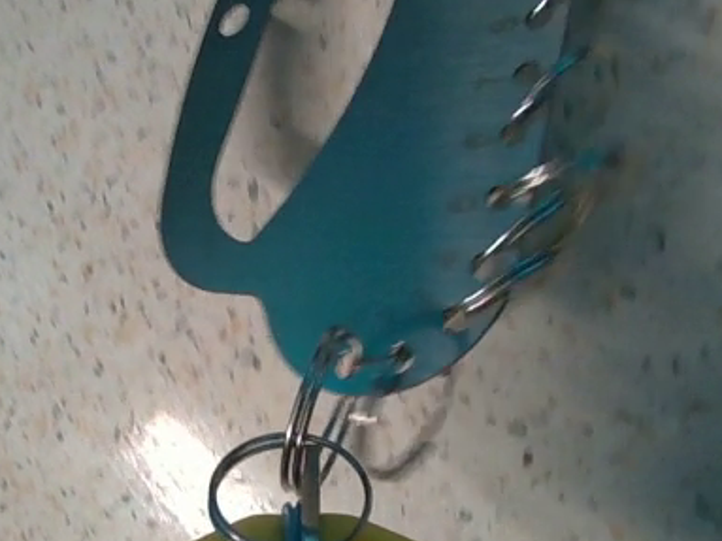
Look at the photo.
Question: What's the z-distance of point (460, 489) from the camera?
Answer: roughly 6 in

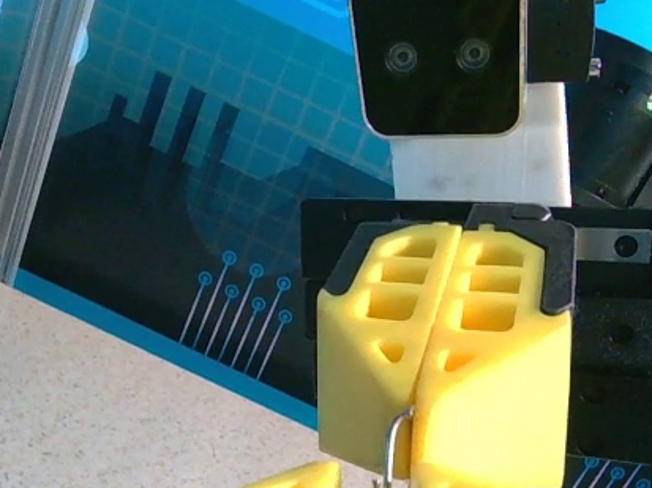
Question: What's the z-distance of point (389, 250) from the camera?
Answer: roughly 6 in

